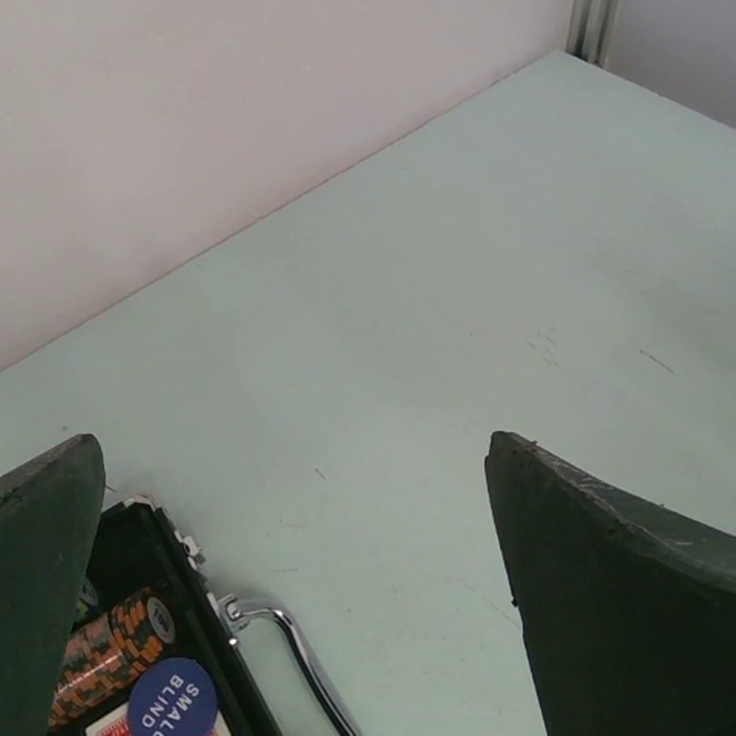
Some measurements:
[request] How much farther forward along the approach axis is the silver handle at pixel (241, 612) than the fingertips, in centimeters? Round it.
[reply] 5 cm.
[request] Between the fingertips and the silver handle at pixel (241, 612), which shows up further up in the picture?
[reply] The fingertips.
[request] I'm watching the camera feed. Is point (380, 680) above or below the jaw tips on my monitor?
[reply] Below.
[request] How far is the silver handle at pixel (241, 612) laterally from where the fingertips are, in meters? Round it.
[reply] Left by 0.03 m.
